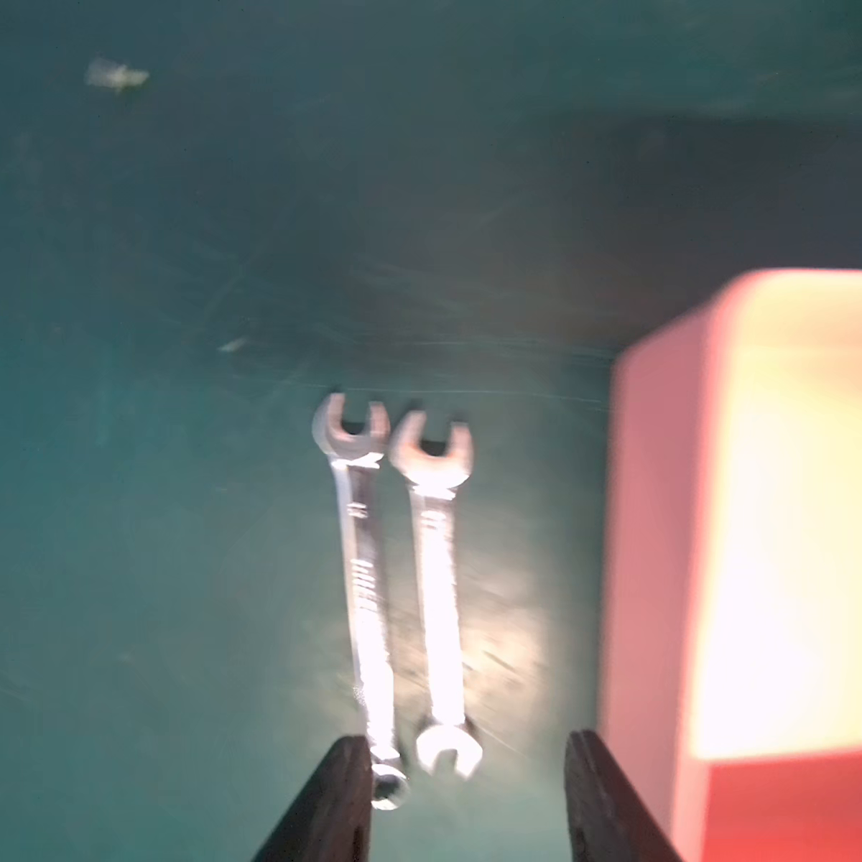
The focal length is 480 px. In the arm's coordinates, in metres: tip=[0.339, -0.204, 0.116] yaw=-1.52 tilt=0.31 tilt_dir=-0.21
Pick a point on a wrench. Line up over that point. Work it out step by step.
Wrench: at (434, 474)
Going straight down, the gripper lands at: (453, 529)
Error right in the image ≈ -0.007 m
Error up in the image ≈ 0.022 m
Image right, in the arm's axes = (cos(yaw), sin(yaw)) = (cos(-1.52), sin(-1.52)) = (0.051, -0.999)
Image up, in the arm's axes = (-sin(yaw), cos(yaw)) = (0.999, 0.051)
Move = error right × image right + error up × image up = -0.007 × (0.051, -0.999) + 0.022 × (0.999, 0.051) = (0.022, 0.008) m
Target = tip + move = (0.339, -0.204) + (0.022, 0.008) = (0.361, -0.196) m
Length of the move = √(0.022² + 0.008²) = 0.023 m
Already lined up (within 0.02 m)? 0.023 ≥ 0.02, so no
